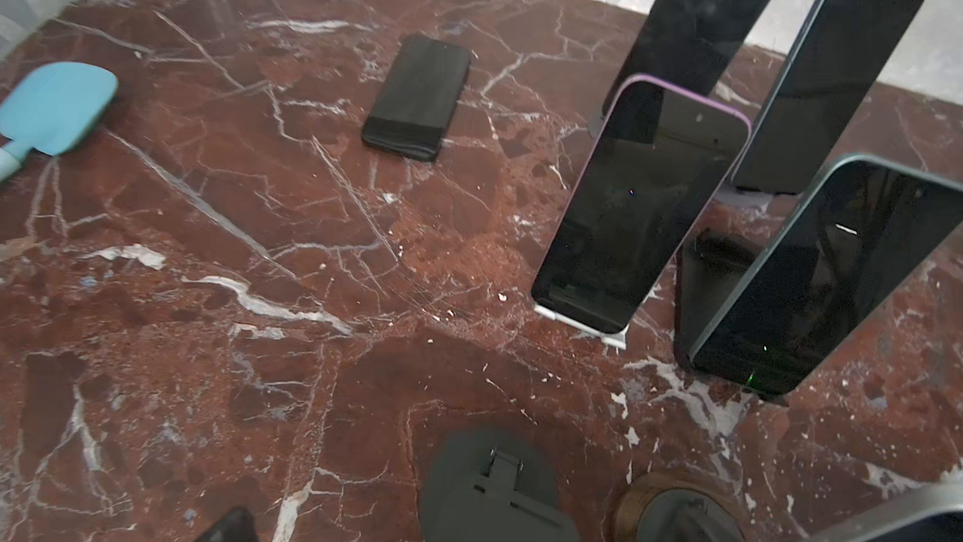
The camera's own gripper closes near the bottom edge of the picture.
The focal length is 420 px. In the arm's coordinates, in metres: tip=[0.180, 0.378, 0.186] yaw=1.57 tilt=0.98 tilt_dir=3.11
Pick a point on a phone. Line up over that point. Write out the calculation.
Phone: pixel (865, 4)
Going straight down, the gripper lands at: (445, 533)
Gap right in the image ~ 0.280 m
Gap up in the image ~ 0.289 m
Image right, in the arm's axes = (cos(yaw), sin(yaw)) = (cos(1.57), sin(1.57)) = (0.001, 1.000)
Image up, in the arm's axes = (-sin(yaw), cos(yaw)) = (-1.000, 0.001)
Move = gap right * image right + gap up * image up = 0.280 * (0.001, 1.000) + 0.289 * (-1.000, 0.001) = (-0.289, 0.280) m
Goal = tip + move = (0.180, 0.378) + (-0.289, 0.280) = (-0.109, 0.658) m
Distance to move = sqrt((-0.289)**2 + 0.280**2) = 0.402 m
Lined up before moving (within 0.02 m)? 0.402 >= 0.02, so no
